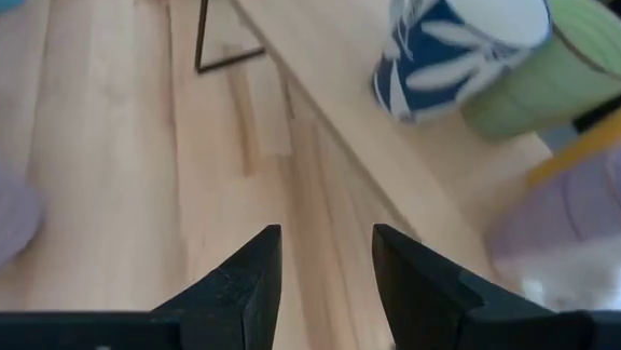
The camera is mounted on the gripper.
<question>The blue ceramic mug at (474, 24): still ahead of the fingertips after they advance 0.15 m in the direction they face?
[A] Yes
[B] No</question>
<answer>B</answer>
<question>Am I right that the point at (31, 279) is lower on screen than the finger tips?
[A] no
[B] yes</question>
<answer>B</answer>
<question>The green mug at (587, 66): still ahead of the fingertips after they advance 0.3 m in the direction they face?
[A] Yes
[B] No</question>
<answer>B</answer>
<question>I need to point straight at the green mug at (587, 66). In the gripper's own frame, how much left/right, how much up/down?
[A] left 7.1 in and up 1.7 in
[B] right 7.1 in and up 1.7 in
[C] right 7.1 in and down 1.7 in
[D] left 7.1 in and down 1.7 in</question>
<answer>B</answer>
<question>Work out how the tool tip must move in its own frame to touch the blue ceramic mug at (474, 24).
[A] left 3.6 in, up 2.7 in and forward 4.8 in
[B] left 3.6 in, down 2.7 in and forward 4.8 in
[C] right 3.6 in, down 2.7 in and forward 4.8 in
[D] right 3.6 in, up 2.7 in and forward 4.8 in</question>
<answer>D</answer>
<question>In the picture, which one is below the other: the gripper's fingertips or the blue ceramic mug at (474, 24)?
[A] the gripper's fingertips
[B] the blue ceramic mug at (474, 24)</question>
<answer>A</answer>
